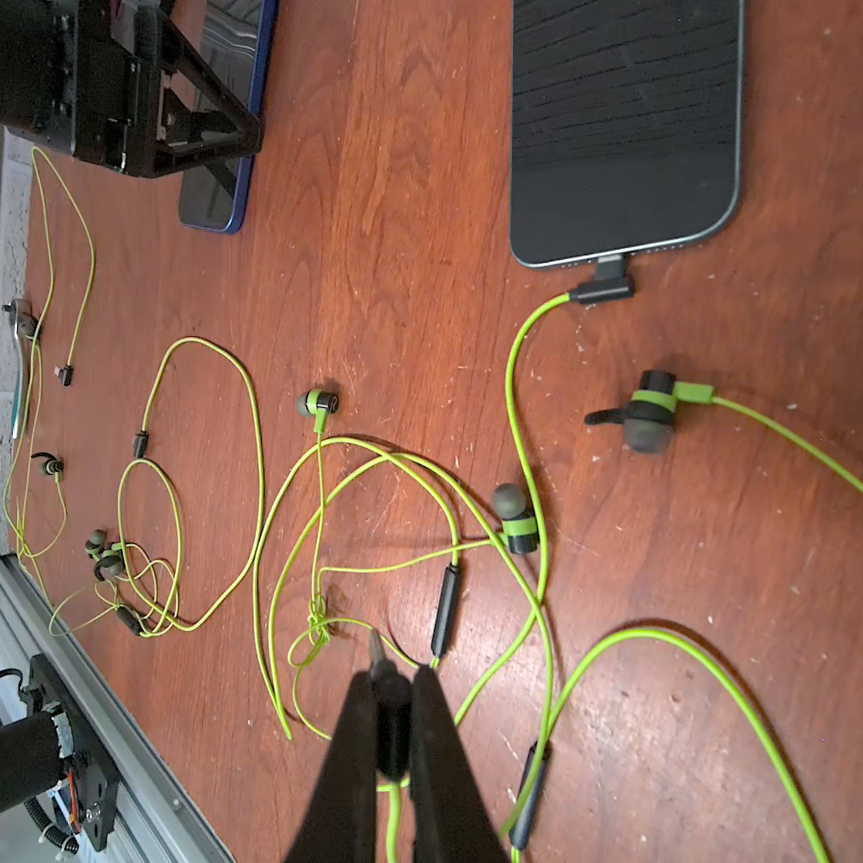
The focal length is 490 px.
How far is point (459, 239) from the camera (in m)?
0.197
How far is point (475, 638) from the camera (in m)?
0.193
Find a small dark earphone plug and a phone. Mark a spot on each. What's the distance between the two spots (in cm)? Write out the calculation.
Small dark earphone plug: pixel (649, 414), depth ≈ 14.3 cm
Phone: pixel (625, 68), depth ≈ 15.5 cm
Offset across the image ≈ 10.3 cm
Depth offset = 15.5 − 14.3 = 1.2 cm
Total distance = √(offset across the image² + depth offset²) = √(10.3² + 1.2²) = 10.4 cm
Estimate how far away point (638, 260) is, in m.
0.156
